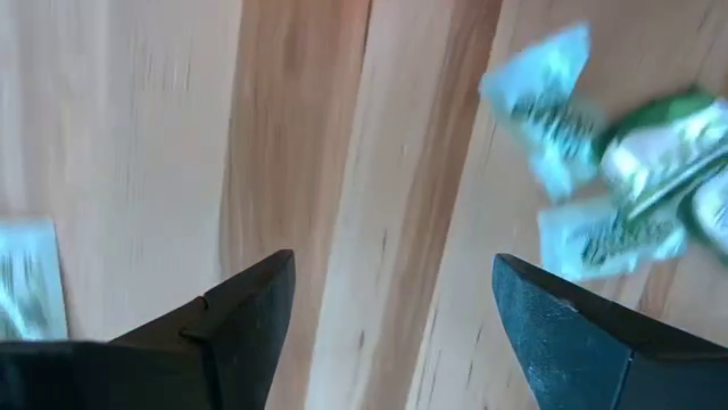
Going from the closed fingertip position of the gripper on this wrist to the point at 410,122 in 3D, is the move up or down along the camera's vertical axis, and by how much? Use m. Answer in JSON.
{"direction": "up", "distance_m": 0.051}

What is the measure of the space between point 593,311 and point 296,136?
10.6cm

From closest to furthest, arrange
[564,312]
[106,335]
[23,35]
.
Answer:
[564,312]
[23,35]
[106,335]

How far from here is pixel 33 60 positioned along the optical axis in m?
0.126

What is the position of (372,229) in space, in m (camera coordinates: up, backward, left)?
(-0.008, -0.144, -0.002)

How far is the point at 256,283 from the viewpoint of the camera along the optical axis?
0.274ft

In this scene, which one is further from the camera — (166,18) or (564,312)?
(166,18)

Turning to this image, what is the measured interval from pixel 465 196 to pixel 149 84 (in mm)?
122

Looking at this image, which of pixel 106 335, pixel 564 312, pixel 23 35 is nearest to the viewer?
pixel 564 312

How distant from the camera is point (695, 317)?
0.159m

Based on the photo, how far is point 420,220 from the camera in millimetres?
144

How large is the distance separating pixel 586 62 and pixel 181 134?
0.151 meters

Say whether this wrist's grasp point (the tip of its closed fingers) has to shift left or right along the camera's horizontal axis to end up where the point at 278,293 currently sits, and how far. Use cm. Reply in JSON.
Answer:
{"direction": "left", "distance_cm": 3.2}

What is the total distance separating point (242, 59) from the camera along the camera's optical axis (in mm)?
129

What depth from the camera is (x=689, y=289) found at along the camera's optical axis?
0.156m

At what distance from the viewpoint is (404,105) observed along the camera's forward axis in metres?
0.135

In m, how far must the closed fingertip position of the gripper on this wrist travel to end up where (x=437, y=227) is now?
0.041

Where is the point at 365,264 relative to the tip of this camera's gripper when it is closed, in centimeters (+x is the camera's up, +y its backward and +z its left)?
(-0.3, -3.8, 1.1)

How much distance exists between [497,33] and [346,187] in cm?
7.8

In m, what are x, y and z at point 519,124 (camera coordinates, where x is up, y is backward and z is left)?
(0.031, -0.134, -0.056)

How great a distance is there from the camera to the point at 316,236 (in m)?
0.144

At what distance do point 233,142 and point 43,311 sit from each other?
10.1 centimetres

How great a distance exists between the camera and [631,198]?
0.139m

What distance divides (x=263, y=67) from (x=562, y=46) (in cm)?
10.0

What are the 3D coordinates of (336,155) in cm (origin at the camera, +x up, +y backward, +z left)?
(2.0, -13.7, 1.1)

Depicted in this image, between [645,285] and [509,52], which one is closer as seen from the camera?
[509,52]
